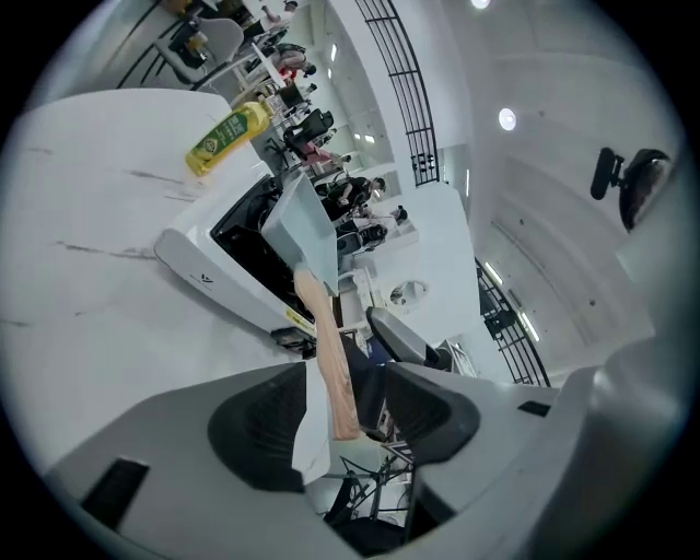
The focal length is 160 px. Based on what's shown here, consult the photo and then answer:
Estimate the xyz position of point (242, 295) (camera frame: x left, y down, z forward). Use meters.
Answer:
(0.126, 0.021, 0.173)

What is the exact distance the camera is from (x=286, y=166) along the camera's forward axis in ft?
8.725

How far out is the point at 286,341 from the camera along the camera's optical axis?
266 millimetres

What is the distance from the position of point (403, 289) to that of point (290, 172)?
303.3 cm

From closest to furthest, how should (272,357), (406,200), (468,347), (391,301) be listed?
(272,357), (391,301), (468,347), (406,200)

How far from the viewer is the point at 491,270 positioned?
4.719m

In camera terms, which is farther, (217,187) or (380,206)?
(380,206)

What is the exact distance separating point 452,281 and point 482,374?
2204 mm

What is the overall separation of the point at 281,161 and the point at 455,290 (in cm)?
371.4

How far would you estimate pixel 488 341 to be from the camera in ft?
9.145

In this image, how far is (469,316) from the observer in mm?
2078

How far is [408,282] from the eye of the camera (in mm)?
2601

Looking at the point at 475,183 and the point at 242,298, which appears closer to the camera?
the point at 242,298

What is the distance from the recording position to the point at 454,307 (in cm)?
219.9

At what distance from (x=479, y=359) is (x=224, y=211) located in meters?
4.221

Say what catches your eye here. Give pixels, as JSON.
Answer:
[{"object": "handle", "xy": [334, 361]}]

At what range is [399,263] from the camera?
2833 mm

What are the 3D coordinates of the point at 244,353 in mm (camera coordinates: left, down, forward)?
(158, 114, 210)
